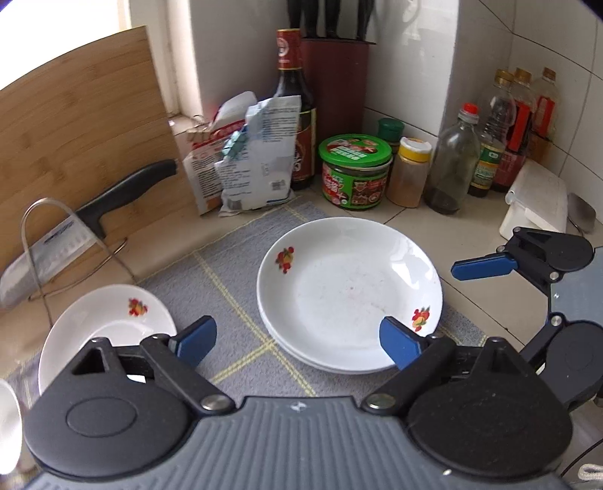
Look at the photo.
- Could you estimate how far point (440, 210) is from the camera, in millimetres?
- About 392 millimetres from the camera.
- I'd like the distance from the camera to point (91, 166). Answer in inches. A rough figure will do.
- Roughly 10 inches.
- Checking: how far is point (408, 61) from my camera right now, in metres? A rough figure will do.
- 0.32 metres, roughly.
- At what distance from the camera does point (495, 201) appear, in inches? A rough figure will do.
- The depth is 17 inches.
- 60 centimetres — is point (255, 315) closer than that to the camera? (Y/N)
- Y.
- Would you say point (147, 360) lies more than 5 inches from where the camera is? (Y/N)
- N.
